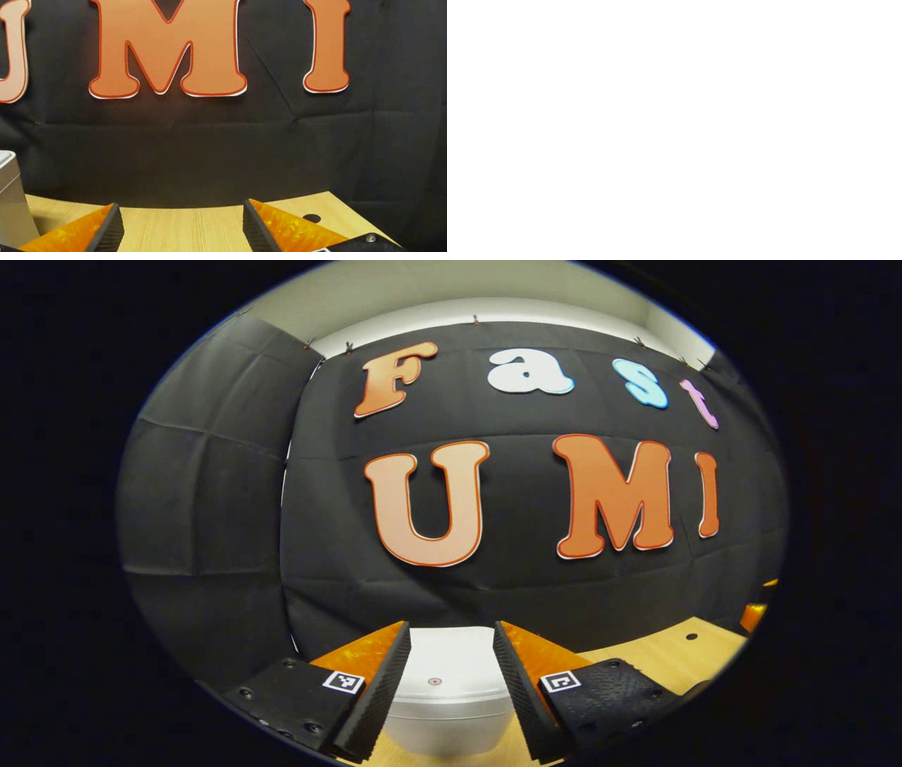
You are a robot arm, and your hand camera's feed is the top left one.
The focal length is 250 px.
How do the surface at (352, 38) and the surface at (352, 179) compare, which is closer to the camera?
the surface at (352, 38)

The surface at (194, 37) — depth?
Close to 73.6 cm.

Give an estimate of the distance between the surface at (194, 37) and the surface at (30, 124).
About 71.5 cm apart.

